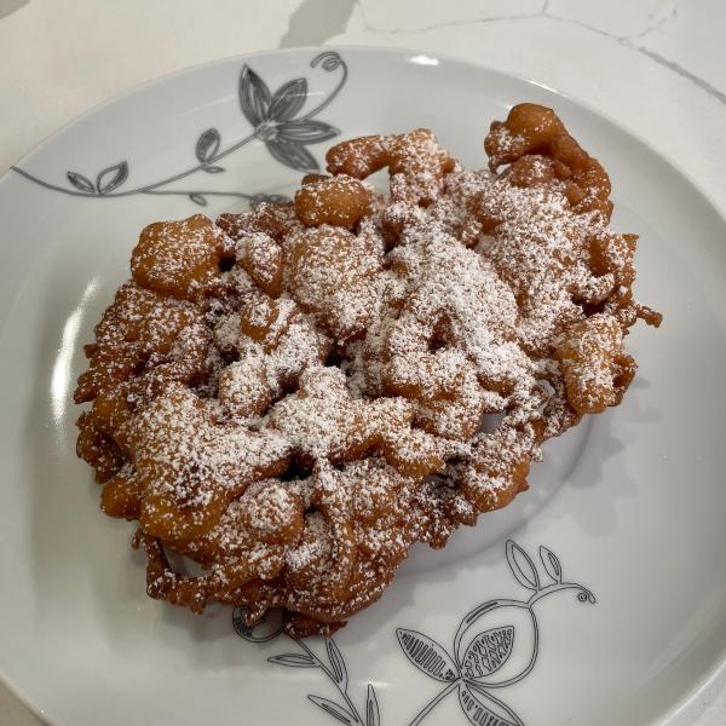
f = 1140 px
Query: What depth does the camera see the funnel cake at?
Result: about 34.6 cm
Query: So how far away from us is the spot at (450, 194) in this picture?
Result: about 36.8 cm
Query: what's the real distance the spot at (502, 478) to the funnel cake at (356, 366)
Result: about 5.5 cm
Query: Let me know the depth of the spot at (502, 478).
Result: about 33.3 cm
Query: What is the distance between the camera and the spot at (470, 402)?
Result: about 33.4 cm
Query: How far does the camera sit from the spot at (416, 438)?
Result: about 32.9 cm
